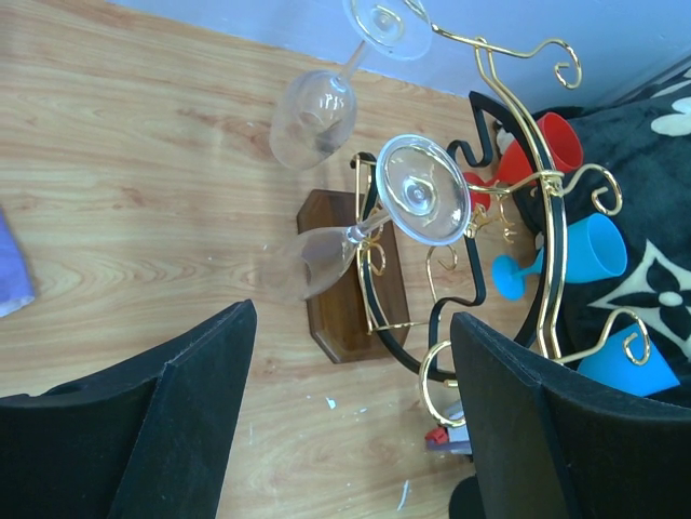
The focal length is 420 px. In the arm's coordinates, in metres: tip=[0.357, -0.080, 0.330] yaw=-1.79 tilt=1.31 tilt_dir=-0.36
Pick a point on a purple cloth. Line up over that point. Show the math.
Purple cloth: at (15, 280)
Going straight down, the gripper lands at: (197, 392)
Offset right in the image ≈ -0.162 m
Offset up in the image ≈ 0.073 m
Image right, in the arm's axes = (cos(yaw), sin(yaw)) = (cos(-1.79), sin(-1.79)) = (-0.217, -0.976)
Image up, in the arm's axes = (-sin(yaw), cos(yaw)) = (0.976, -0.217)
Move = offset right × image right + offset up × image up = -0.162 × (-0.217, -0.976) + 0.073 × (0.976, -0.217) = (0.106, 0.142) m
Target = tip + move = (0.357, -0.080) + (0.106, 0.142) = (0.463, 0.062) m
Distance to move = √(0.106² + 0.142²) = 0.177 m
Lined up already (within 0.02 m)? 0.177 ≥ 0.02, so no
